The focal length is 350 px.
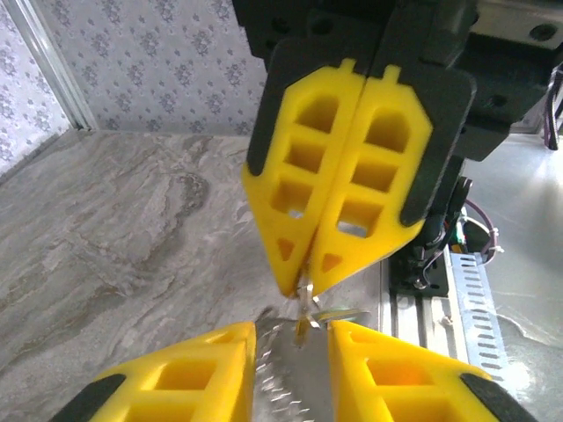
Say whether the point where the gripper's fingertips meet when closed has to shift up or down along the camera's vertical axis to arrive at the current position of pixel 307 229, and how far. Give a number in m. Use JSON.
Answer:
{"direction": "up", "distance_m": 0.030}

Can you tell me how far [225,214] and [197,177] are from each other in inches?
4.84

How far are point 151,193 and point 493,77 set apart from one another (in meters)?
0.579

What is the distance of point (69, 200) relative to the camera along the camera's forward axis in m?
0.607

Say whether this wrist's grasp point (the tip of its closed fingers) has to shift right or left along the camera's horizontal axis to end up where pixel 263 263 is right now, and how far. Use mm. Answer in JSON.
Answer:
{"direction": "left", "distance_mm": 32}

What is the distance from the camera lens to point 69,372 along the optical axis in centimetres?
38.0

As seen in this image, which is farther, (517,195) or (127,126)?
(127,126)

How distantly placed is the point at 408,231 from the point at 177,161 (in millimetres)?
636

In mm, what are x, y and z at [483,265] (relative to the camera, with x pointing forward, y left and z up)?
(443, -256, -70)

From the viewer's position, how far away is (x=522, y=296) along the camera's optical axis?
0.406 metres

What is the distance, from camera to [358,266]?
93mm

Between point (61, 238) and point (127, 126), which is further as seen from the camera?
point (127, 126)

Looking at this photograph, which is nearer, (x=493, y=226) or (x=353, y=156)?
(x=353, y=156)

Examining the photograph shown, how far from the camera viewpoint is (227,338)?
0.265 ft

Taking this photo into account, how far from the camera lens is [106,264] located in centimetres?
49.1

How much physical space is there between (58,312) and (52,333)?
0.098 ft

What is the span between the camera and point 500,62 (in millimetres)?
106

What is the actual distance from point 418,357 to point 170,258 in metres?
0.464

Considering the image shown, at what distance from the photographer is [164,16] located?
0.664 m

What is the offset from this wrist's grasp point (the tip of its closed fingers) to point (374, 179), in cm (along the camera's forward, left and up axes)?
(0.2, -2.3, 4.4)

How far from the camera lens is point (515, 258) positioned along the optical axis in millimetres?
447

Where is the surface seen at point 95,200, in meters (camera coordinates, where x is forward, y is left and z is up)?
(0.601, 0.334, 0.020)

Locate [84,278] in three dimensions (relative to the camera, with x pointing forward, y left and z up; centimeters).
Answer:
(47.5, 27.9, -9.3)

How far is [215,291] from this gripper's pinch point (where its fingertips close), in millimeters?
370

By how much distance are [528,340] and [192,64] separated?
731 mm

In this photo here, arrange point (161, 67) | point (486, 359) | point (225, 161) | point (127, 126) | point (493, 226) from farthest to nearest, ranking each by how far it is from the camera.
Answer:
point (127, 126) → point (161, 67) → point (225, 161) → point (493, 226) → point (486, 359)

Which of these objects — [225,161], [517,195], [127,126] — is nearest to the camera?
[517,195]
